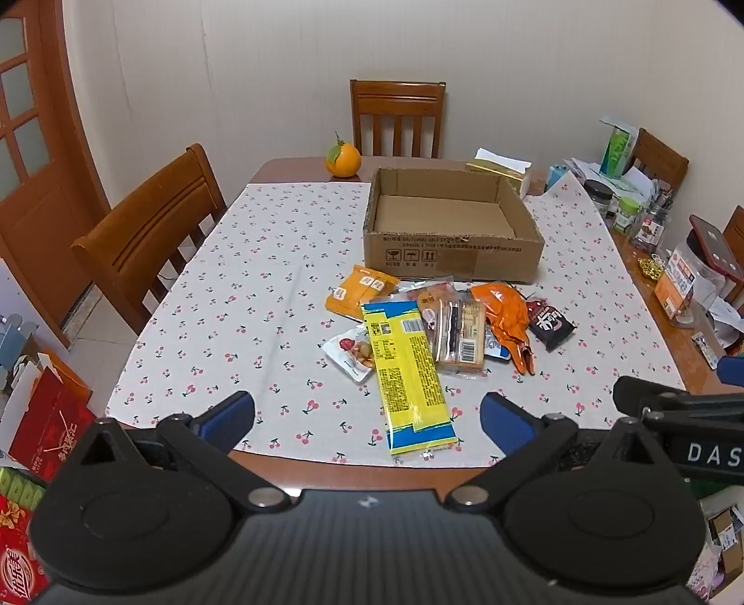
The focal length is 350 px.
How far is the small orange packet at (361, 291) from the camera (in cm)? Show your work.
Real span: about 7.8 cm
Endpoints: (342, 315), (379, 271)
Apparent span = sqrt((379 - 342)^2 + (315 - 271)^2) = 57 px
Depth = focal length * real span / apparent span = 350 * 7.8 / 57 = 47.9 cm
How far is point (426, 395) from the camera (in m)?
0.338
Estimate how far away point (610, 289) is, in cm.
47.5
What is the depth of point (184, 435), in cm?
7.9
